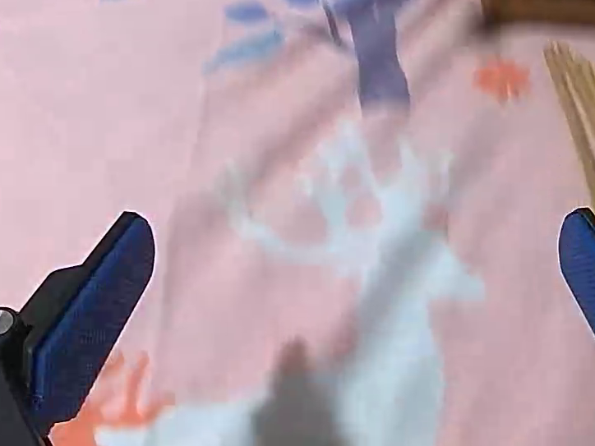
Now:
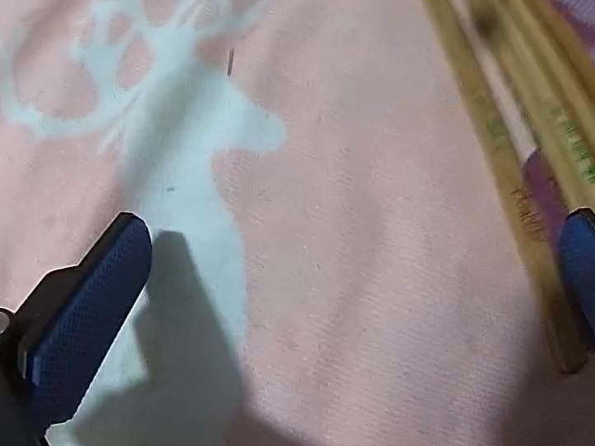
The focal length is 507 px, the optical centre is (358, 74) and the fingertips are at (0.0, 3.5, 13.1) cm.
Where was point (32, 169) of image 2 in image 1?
[263, 282]
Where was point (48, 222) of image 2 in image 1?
[278, 330]
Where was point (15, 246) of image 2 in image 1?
[243, 346]
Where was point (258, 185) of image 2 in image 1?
[462, 328]
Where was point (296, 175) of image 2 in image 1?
[490, 324]
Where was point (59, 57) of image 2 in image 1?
[291, 189]
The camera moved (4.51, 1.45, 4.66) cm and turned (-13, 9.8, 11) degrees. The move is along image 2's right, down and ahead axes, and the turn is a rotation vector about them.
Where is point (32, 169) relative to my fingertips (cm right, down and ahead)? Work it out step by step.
Same point in image 1: (263, 282)
Lens distortion: too large to triangulate
Depth: about 12.4 cm
Right of the camera: about -9.5 cm
Down from the camera: about 2.8 cm
From the fingertips = (right, down, depth) - fingertips = (-9.5, 2.8, 12.4) - (0.0, 3.5, 13.1) = (-9.5, -0.7, -0.7) cm
Between the fingers? no
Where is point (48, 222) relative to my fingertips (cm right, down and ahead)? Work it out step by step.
Same point in image 1: (278, 330)
Lens distortion: too large to triangulate
Depth: about 11.6 cm
Right of the camera: about -8.5 cm
Down from the camera: about 4.1 cm
From the fingertips = (right, down, depth) - fingertips = (-8.5, 4.1, 11.6) - (0.0, 3.5, 13.1) = (-8.5, 0.6, -1.5) cm
Between the fingers? no
